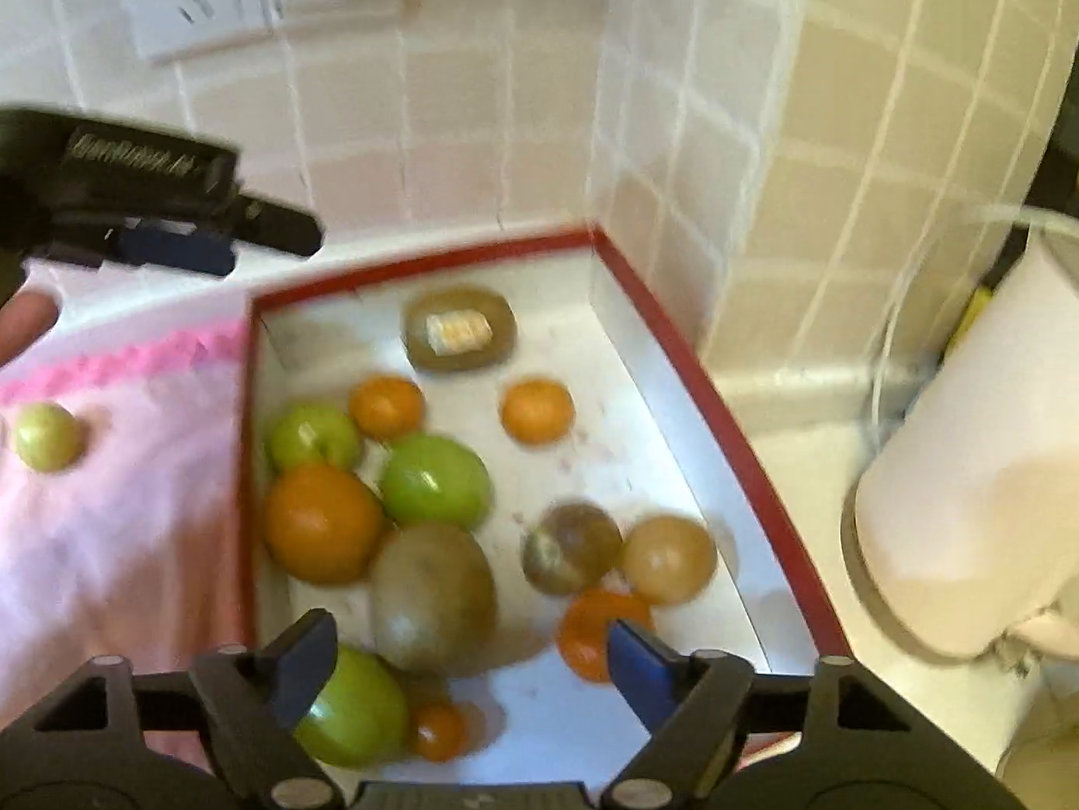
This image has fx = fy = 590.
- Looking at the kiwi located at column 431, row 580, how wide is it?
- about 5.1 centimeters
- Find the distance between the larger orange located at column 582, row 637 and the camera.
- about 23.9 centimeters
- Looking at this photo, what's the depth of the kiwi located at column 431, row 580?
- about 23.1 centimeters
